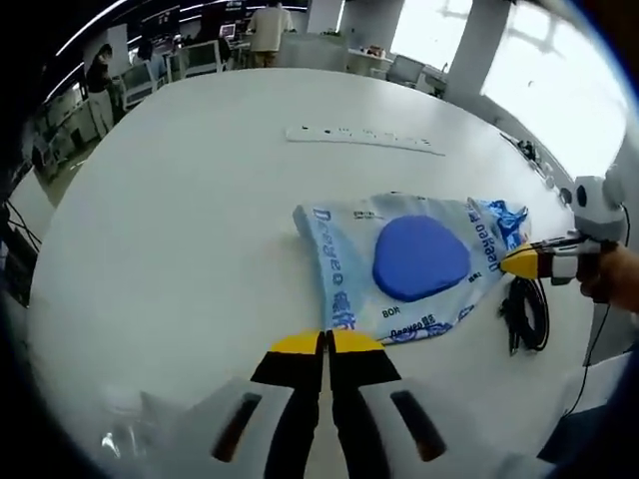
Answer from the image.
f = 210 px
<question>Estimate depth: the table at column 180, row 229. Reply in plain English.</question>
<answer>Close to 0.156 metres.</answer>
<question>distance camera the blue-disc packet at column 403, row 264
Reply in plain English.</question>
<answer>Its depth is about 0.158 metres.</answer>
<question>How far does the camera sit from point column 209, row 215? Reply in plain English.</question>
<answer>I'd say 0.169 metres.</answer>
<question>what's the real distance the table at column 180, row 229 to the blue-disc packet at column 403, row 264
Reply in plain English.</question>
<answer>About 0.194 metres apart.</answer>
<question>Give an estimate of the distance between point column 216, row 164 and point column 360, row 58. Reply in plain English.</question>
<answer>The distance is about 3.420 metres.</answer>
<question>What is the depth value of point column 429, row 90? Reply in plain English.</question>
<answer>Close to 2.030 metres.</answer>
